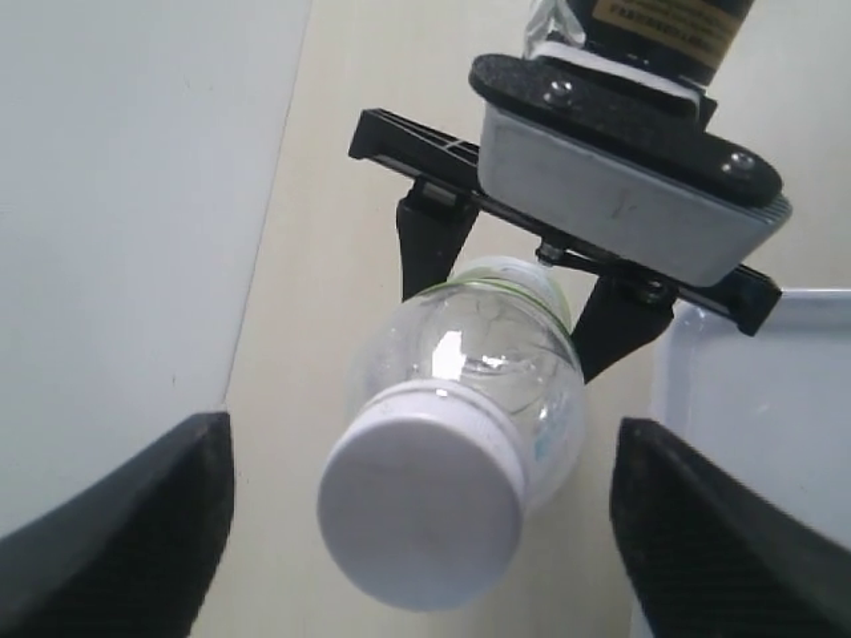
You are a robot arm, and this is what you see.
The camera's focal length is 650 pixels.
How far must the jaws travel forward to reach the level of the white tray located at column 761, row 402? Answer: 16.4 cm.
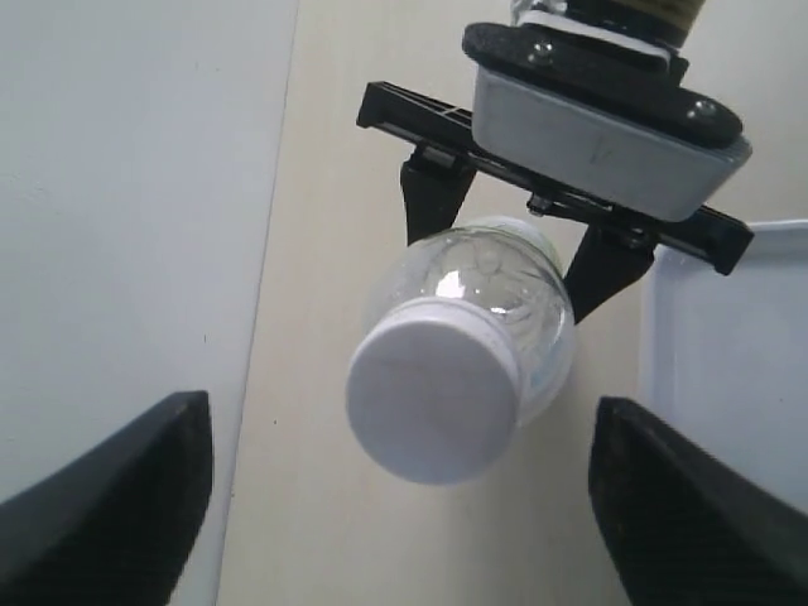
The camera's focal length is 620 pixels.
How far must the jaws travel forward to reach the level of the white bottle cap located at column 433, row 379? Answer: 0.6 cm.
